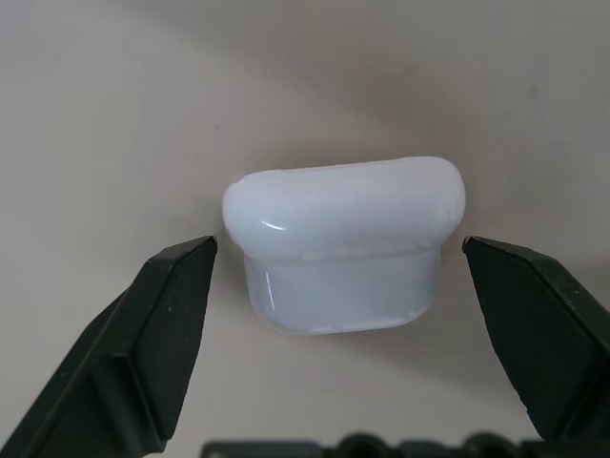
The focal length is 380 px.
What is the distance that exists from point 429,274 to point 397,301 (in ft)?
0.033

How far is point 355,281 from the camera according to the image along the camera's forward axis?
89mm

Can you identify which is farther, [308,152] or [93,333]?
[308,152]

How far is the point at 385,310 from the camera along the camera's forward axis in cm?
9.2

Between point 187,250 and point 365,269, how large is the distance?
0.041m

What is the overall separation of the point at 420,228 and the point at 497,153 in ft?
0.104

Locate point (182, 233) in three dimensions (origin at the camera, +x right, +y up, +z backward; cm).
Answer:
(-3.2, 0.0, -9.9)

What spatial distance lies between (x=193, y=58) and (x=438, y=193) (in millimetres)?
61

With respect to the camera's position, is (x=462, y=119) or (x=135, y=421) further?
(x=462, y=119)

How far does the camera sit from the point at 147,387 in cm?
6.3

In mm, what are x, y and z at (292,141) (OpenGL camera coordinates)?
(-3, 22, -88)

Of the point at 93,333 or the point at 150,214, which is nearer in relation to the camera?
the point at 93,333

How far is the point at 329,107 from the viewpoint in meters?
0.085

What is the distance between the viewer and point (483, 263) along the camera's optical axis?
0.088 m

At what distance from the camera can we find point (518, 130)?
0.287 feet

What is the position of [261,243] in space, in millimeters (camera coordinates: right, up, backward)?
(-9, -2, -80)

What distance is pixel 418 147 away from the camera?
0.089 metres

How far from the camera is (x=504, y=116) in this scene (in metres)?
0.086

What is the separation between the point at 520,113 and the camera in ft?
0.283

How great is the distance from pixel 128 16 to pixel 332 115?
49mm
